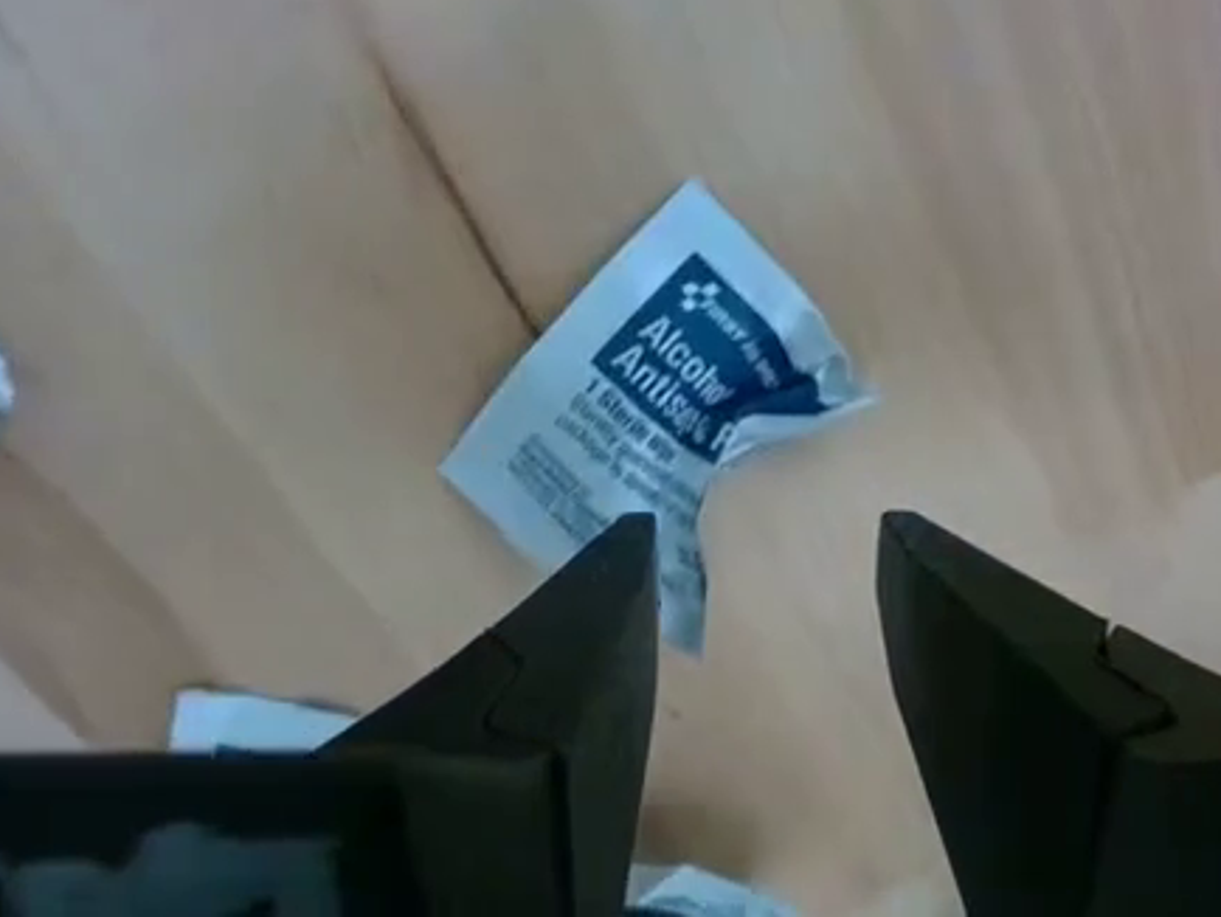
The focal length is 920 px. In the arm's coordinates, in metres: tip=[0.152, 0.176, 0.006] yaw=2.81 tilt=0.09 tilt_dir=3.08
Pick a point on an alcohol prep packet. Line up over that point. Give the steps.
Alcohol prep packet: at (656, 403)
Going straight down, the gripper lands at: (770, 496)
Offset right in the picture ≈ -0.016 m
Offset up in the picture ≈ 0.015 m
Picture right, in the arm's axes = (cos(yaw), sin(yaw)) = (cos(2.81), sin(2.81)) = (-0.946, 0.326)
Picture up, in the arm's axes = (-sin(yaw), cos(yaw)) = (-0.326, -0.946)
Move = offset right × picture right + offset up × picture up = -0.016 × (-0.946, 0.326) + 0.015 × (-0.326, -0.946) = (0.010, -0.019) m
New position = tip + move = (0.152, 0.176) + (0.010, -0.019) = (0.162, 0.157) m
Length of the move = √(0.010² + (-0.019)²) = 0.021 m
Lined up before the move (within 0.02 m)? 0.021 ≥ 0.02, so no
